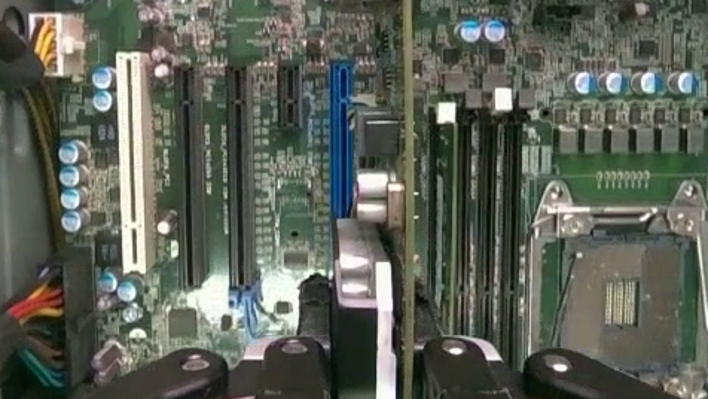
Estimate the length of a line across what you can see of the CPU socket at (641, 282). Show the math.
Real size ≈ 7.2 cm
Edges: (527, 282), (707, 282)
Apparent size = 707 - 527 = 180 px
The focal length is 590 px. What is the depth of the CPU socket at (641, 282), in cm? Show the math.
Depth = focal length × real size / apparent size = 590 × 7.2 / 180 = 23.6 cm
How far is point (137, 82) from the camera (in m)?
0.225
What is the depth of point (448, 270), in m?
0.238
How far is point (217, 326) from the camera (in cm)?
24.2
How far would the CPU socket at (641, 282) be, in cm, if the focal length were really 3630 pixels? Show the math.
Depth = focal length × real size / apparent size = 3630 × 7.2 / 180 = 145.2 cm
